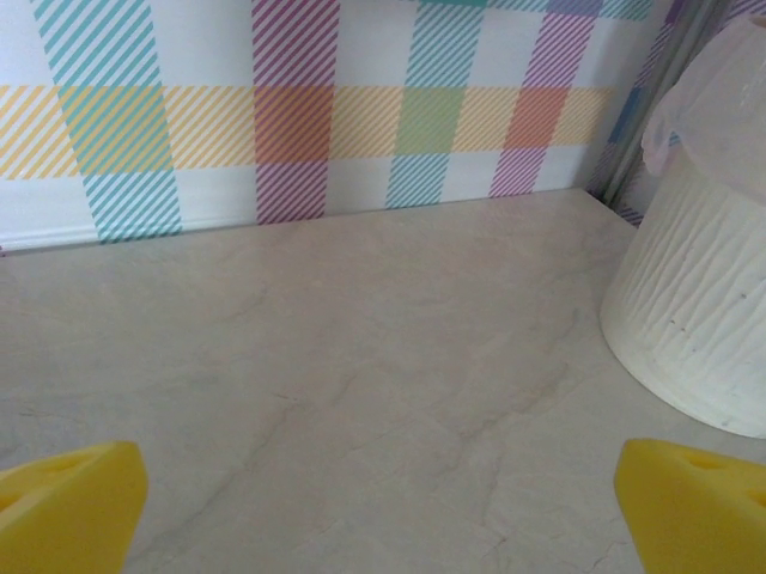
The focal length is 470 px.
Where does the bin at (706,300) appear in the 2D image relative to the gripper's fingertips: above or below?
above
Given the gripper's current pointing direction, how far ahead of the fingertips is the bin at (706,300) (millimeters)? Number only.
271
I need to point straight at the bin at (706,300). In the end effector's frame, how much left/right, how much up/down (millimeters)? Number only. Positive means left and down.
[-272, 105]
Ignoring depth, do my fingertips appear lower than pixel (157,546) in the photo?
no
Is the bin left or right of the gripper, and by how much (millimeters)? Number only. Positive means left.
-272
